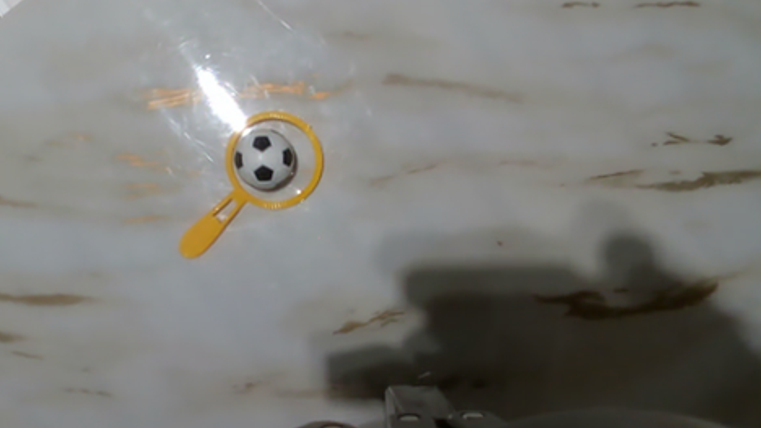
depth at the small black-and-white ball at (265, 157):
42.1 centimetres
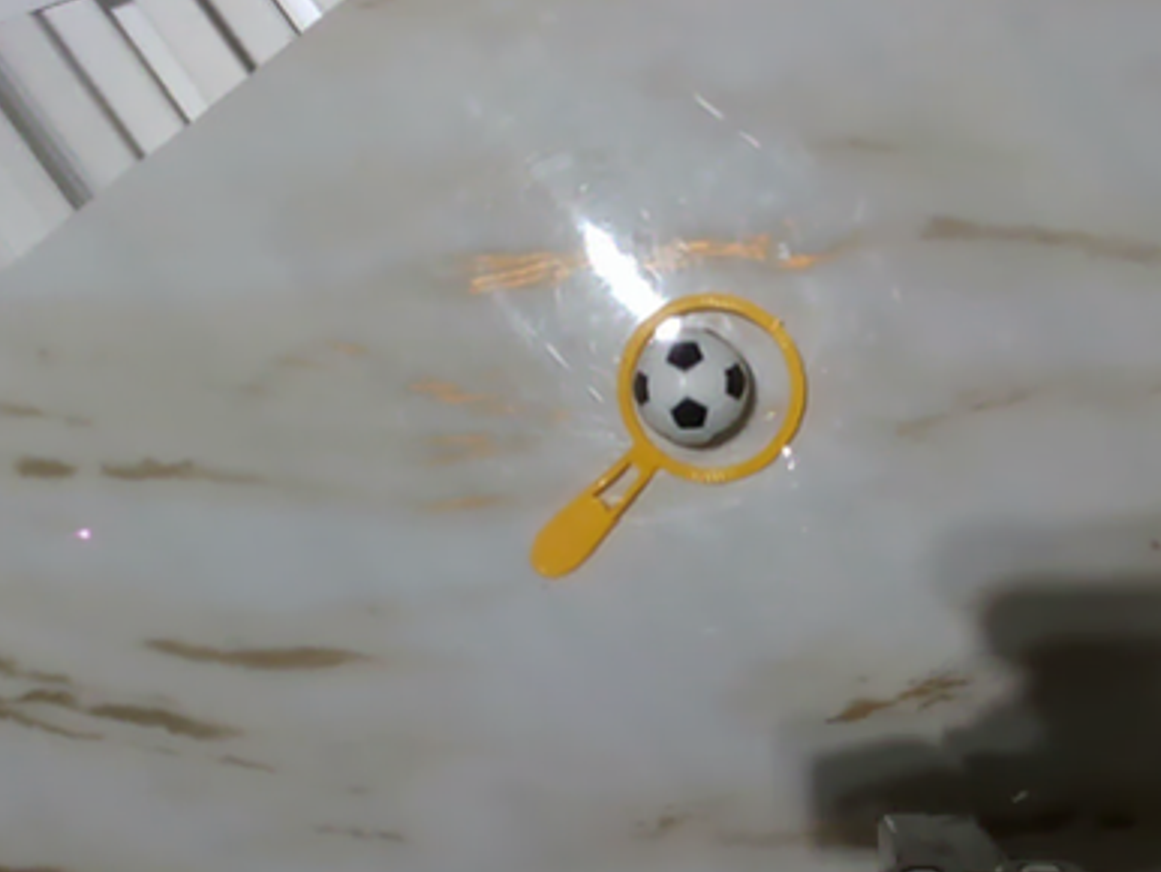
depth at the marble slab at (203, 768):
45.5 centimetres
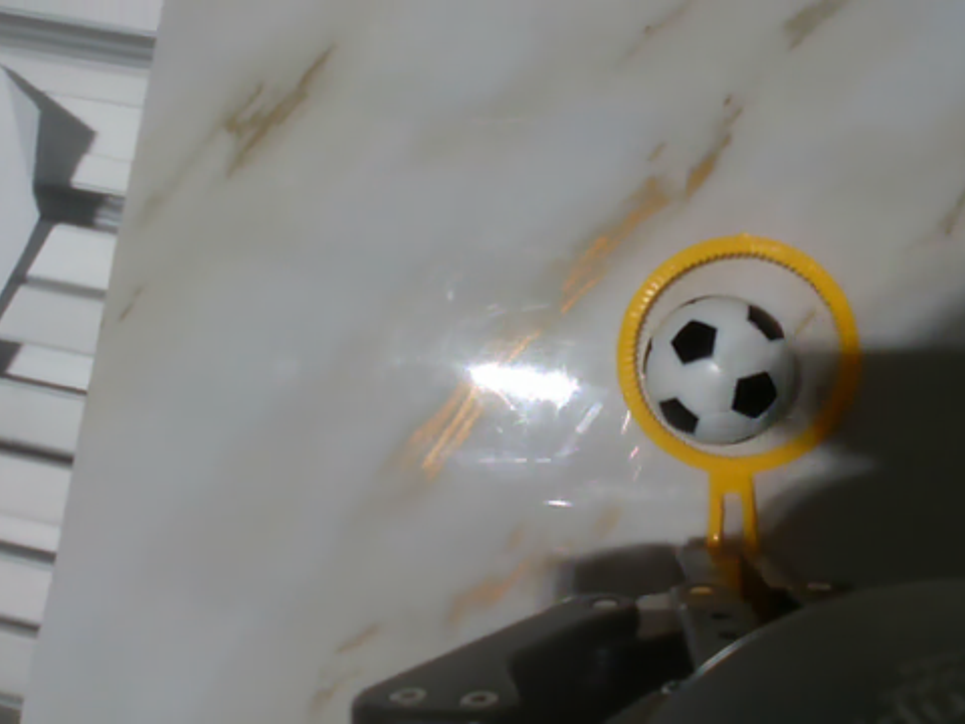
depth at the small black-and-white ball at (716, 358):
19.8 centimetres
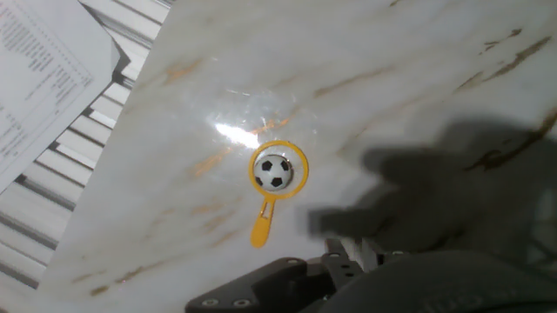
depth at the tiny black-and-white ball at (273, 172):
36.3 centimetres
